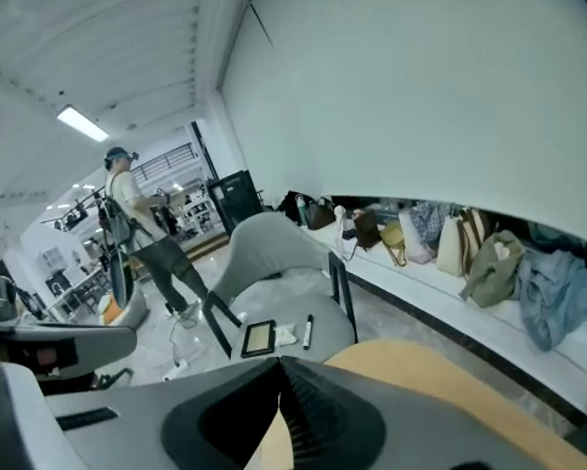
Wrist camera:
In this image, the depth of the marker at (x=308, y=332) is roughly 55.0 cm.
The distance of the surface at (x=250, y=249) from the marker at (x=308, y=332) is about 42.6 cm.
The camera is separated from the surface at (x=250, y=249) by 79.3 cm.
The surface at (x=145, y=367) lies at a distance from the surface at (x=387, y=194) of about 226.2 cm.
From the surface at (x=208, y=363) to the surface at (x=361, y=305) it is 114.9 cm.
